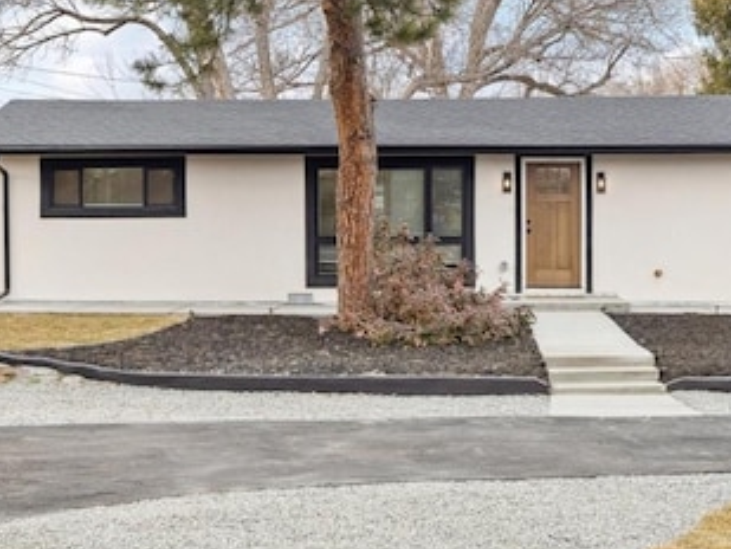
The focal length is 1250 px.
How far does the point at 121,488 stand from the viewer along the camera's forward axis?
311 inches

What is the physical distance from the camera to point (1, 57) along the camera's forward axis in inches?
1150

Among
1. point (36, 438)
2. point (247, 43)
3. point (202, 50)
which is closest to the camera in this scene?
point (36, 438)

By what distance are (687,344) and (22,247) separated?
387 inches

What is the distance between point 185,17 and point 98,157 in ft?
15.3

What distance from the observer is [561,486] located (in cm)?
782

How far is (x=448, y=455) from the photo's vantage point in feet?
28.9

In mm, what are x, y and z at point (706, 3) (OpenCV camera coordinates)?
(8267, -6571, 29976)

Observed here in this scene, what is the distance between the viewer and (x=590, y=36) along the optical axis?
30489 millimetres

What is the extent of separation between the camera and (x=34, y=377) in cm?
1267

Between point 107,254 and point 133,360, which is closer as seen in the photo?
point 133,360

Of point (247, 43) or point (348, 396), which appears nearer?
point (348, 396)

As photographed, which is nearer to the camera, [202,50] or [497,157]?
[202,50]

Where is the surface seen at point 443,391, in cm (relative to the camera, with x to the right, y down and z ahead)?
(73, 109, 1171)

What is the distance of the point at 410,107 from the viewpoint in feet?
66.2

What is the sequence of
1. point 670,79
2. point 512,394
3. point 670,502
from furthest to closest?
point 670,79
point 512,394
point 670,502

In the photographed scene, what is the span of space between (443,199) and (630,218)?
8.90ft

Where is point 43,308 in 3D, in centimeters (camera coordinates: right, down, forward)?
(-456, 48, 1776)

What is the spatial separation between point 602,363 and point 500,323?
197cm

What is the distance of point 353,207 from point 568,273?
4711mm

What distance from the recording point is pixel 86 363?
42.3ft

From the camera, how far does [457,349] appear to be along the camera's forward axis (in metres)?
13.6

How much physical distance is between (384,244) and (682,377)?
205 inches
